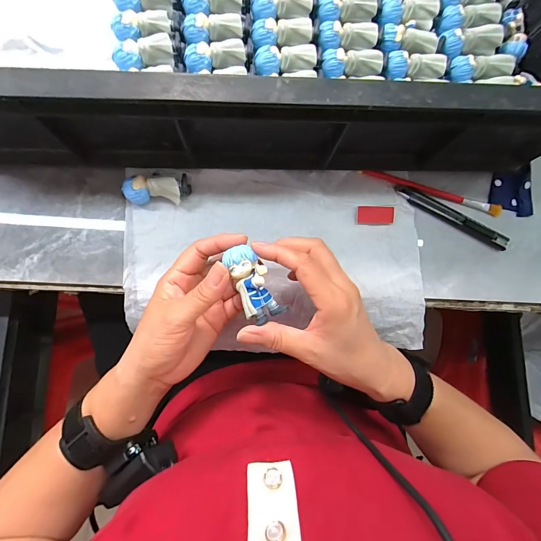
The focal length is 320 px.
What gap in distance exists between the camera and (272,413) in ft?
0.951

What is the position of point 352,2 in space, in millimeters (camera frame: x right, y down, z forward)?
(78, -253, 298)

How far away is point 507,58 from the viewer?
297mm

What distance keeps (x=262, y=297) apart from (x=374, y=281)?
0.448 feet

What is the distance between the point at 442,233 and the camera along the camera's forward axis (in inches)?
13.12

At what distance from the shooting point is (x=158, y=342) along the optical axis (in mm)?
227

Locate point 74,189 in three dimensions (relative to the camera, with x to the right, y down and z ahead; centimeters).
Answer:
(-19.1, -7.9, 30.6)

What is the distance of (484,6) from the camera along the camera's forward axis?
309 millimetres

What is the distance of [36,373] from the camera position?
0.486 metres

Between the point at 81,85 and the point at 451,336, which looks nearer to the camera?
the point at 81,85

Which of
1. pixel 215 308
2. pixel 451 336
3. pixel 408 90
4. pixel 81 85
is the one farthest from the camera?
pixel 451 336

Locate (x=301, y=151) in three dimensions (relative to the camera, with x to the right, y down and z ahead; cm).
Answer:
(3.0, -11.7, 30.9)

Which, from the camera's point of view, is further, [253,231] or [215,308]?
[253,231]

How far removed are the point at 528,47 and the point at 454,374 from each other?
1.638 ft

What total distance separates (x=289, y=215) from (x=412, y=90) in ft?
0.478

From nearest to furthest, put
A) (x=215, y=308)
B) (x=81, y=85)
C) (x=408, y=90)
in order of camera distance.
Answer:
(x=81, y=85)
(x=408, y=90)
(x=215, y=308)

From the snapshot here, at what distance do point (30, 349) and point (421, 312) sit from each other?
545 mm

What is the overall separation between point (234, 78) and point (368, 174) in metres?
0.179

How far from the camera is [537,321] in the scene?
46.7 cm

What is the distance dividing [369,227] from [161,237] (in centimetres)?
21.0

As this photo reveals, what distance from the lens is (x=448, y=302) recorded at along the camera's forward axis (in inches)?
13.04

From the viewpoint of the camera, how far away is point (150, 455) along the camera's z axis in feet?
0.810

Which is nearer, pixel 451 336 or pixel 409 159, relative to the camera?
pixel 409 159
